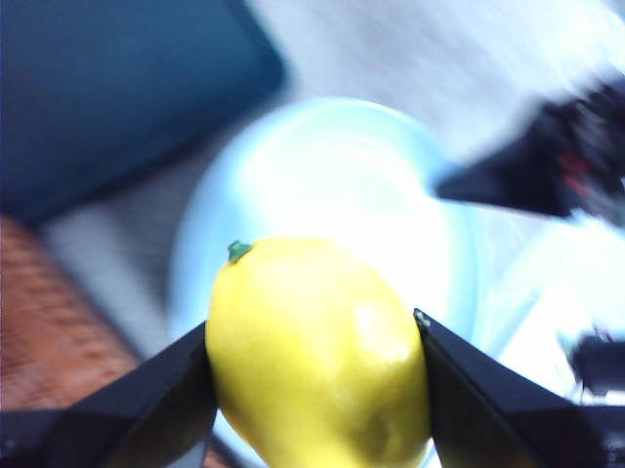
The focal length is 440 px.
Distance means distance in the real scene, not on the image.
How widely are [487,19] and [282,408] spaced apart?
21.43 inches

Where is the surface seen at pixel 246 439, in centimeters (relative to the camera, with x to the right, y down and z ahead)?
(-1.7, 4.7, 10.3)

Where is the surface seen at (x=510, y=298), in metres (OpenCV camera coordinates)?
(0.188, 0.064, 0.440)

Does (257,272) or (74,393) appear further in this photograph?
(74,393)

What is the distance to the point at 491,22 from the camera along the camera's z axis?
51.4 centimetres

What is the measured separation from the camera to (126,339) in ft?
0.921

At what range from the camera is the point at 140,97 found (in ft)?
1.033

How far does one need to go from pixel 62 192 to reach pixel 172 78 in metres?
0.114

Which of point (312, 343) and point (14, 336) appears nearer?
point (312, 343)

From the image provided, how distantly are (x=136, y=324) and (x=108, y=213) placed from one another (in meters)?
0.075

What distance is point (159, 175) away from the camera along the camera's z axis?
310 mm

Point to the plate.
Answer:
(331,194)

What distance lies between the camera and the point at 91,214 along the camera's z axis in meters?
0.286

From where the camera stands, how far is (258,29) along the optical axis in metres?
0.369

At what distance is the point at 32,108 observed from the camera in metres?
0.284

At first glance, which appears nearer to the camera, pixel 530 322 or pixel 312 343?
pixel 312 343

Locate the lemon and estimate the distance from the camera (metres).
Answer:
(317, 351), 0.093 metres

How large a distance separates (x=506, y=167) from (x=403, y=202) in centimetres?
11.8

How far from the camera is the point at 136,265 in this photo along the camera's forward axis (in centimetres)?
29.2
